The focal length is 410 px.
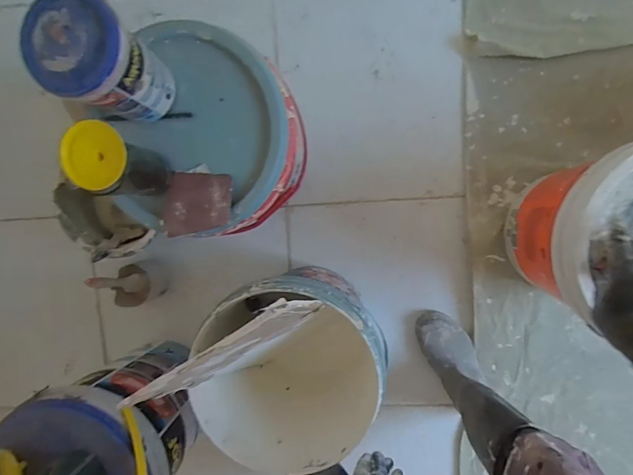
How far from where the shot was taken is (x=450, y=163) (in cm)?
93.2

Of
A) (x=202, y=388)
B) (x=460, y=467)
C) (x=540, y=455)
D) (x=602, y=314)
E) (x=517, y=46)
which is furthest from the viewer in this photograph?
(x=460, y=467)

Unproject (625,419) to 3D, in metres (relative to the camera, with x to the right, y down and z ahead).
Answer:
(0.731, 0.432, 0.952)

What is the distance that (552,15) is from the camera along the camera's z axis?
0.902 meters

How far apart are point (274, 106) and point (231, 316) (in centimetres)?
33.6

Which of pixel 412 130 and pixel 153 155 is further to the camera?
pixel 412 130

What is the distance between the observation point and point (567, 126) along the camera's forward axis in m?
0.916

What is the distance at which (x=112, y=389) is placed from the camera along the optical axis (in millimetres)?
759

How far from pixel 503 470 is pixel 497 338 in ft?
1.276

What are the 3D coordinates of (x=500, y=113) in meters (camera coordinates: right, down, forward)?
(0.411, -0.275, 0.929)

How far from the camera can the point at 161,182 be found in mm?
606

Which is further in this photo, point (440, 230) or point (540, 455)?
point (440, 230)

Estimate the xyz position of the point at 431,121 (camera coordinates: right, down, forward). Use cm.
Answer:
(25.4, -25.5, 92.3)

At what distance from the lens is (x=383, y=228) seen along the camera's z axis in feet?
3.274

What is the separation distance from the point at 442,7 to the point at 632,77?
1.402 feet

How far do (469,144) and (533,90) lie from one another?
177 millimetres

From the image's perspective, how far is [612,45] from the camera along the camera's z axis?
87.5 cm

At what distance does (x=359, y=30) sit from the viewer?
0.965m

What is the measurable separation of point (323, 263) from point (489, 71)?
567mm

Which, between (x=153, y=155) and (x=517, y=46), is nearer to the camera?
(x=153, y=155)

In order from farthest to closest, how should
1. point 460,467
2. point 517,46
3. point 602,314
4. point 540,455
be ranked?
point 460,467 → point 517,46 → point 540,455 → point 602,314

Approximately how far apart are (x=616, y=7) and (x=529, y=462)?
0.918 meters

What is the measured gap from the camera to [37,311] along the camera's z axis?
0.920 meters
